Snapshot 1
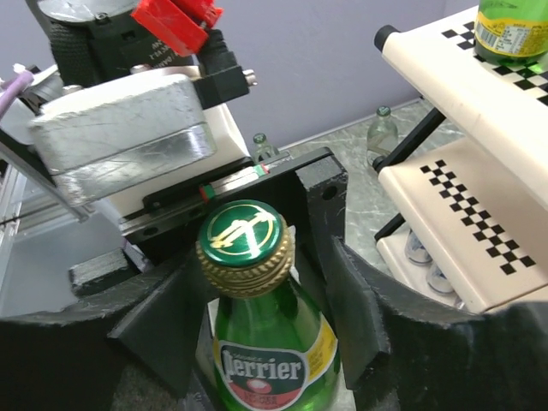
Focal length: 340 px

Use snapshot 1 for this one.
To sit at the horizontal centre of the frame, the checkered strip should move left.
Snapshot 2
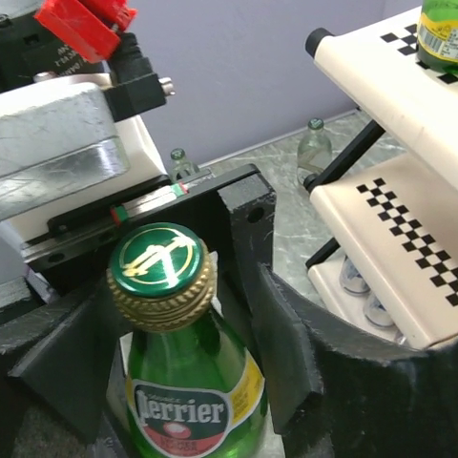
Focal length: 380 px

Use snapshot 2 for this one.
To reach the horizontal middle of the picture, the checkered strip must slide left.
